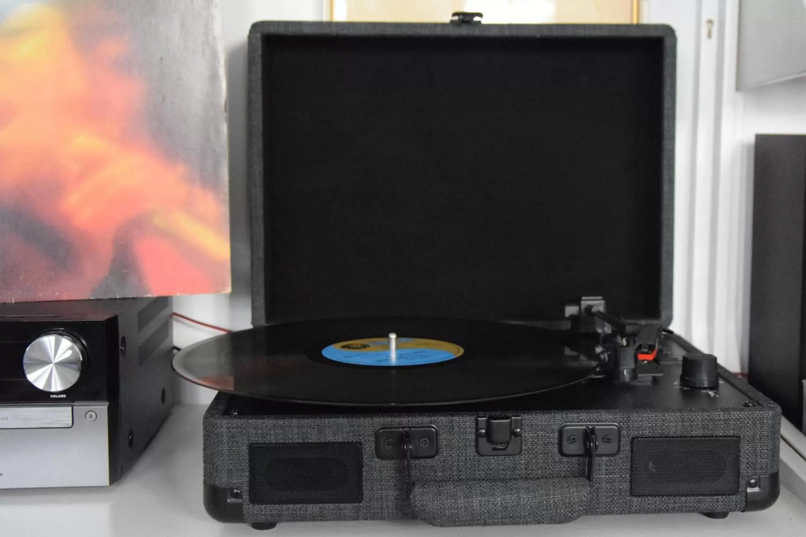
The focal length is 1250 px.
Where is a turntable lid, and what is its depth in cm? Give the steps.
Pixel: (459, 171)
Edge pixels: (252, 174), (671, 167)
Size in pixels = √((671 − 252)² + (174 − 167)²) = 419 px
Actual size ≈ 33.2 cm
Depth = focal length × actual size / size in pixels = 1250 × 33.2 / 419 = 99.0 cm
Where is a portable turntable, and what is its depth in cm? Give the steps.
Pixel: (469, 290)
Edge pixels: (309, 24), (600, 512)
Size in pixels = √((600 − 309)² + (512 − 24)²) = 568 px
Actual size ≈ 43.6 cm
Depth = focal length × actual size / size in pixels = 1250 × 43.6 / 568 = 96.0 cm
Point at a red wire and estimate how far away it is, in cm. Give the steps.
Pixel: (201, 323)
Edge pixels: (173, 314), (231, 332)
Size in pixels = √((231 − 173)² + (332 − 314)²) = 61 px
Actual size ≈ 5.1 cm
Depth = focal length × actual size / size in pixels = 1250 × 5.1 / 61 = 104.5 cm
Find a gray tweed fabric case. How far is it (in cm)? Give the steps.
Pixel: (490, 477)
Edge pixels: (204, 469), (776, 457)
Size in pixels = √((776 − 204)² + (469 − 457)²) = 572 px
Actual size ≈ 35.0 cm
Depth = focal length × actual size / size in pixels = 1250 × 35.0 / 572 = 76.5 cm
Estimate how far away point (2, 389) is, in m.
0.820
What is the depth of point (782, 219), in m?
0.964
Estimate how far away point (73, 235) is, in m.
0.925
